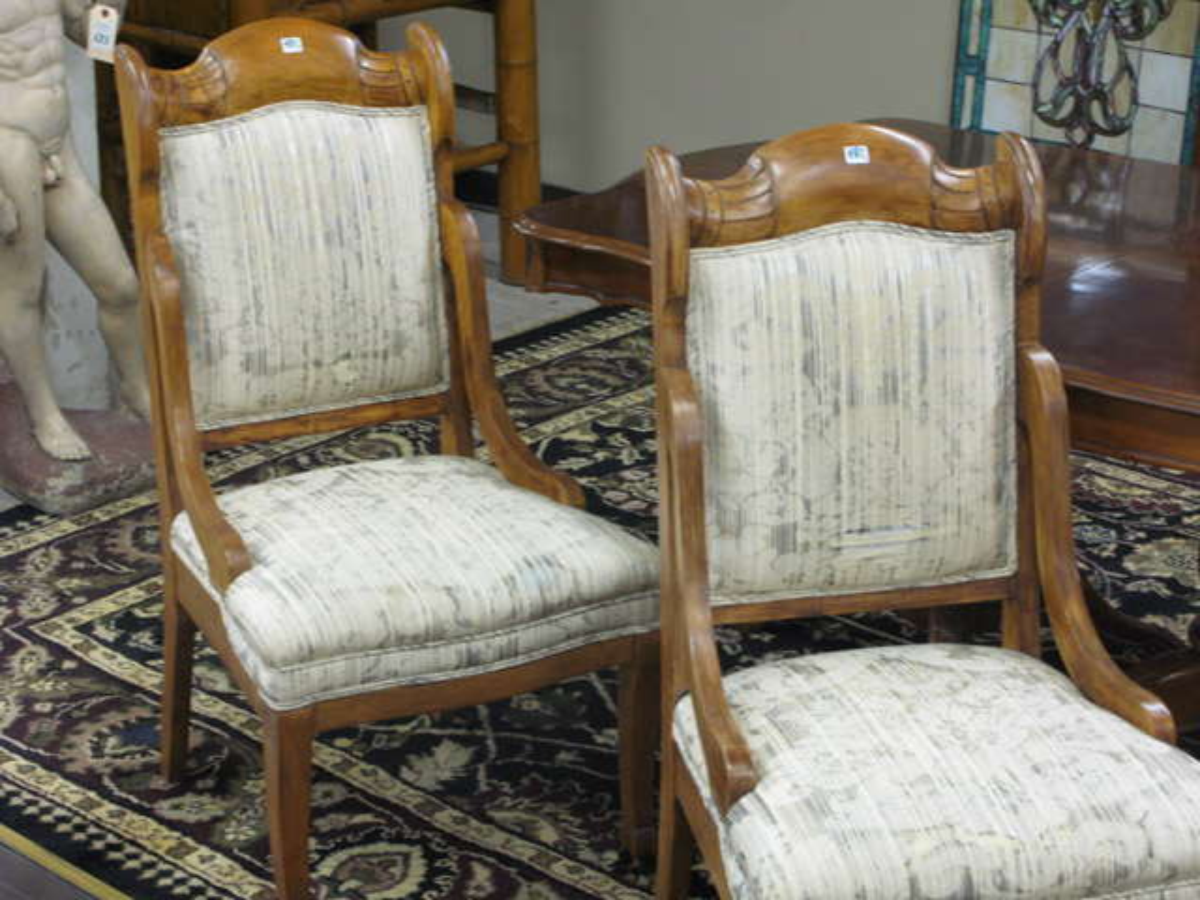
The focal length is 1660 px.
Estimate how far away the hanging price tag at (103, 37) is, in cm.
343.0
